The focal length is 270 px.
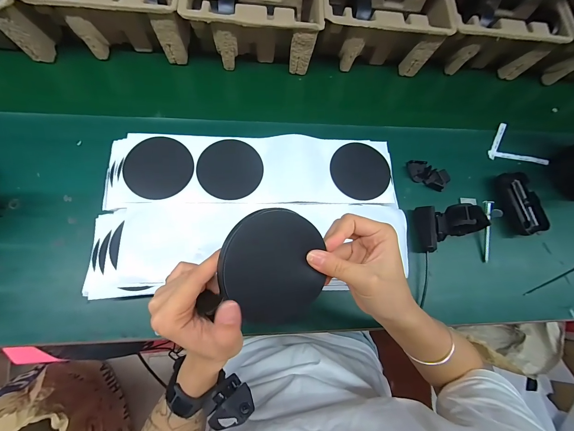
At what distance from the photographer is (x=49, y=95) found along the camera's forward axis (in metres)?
0.522

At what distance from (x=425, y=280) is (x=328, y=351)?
0.648 feet

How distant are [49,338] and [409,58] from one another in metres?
0.749

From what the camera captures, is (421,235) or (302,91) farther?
(302,91)

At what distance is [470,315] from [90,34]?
0.751 m

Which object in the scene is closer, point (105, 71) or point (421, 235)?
point (421, 235)

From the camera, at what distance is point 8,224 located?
383 mm

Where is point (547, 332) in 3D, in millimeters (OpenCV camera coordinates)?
(670, 301, 685)

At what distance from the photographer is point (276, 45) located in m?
0.493

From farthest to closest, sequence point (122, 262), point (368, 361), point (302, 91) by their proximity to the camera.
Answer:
point (302, 91)
point (368, 361)
point (122, 262)

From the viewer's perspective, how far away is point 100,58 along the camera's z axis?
0.480 metres

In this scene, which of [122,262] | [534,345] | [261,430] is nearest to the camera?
[261,430]

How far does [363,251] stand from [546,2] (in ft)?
2.182

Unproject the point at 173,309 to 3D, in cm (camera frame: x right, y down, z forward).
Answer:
(-8.6, 7.1, 20.0)

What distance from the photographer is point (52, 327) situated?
0.366 metres

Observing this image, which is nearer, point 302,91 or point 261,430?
point 261,430

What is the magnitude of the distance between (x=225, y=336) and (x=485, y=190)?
1.639 feet

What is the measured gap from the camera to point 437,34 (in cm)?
45.0

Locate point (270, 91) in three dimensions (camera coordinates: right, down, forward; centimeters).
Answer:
(-3.4, -26.3, 56.1)

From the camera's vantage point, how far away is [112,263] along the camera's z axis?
0.338 m

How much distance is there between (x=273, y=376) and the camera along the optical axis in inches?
16.06

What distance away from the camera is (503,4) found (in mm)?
526

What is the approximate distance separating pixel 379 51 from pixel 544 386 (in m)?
1.129
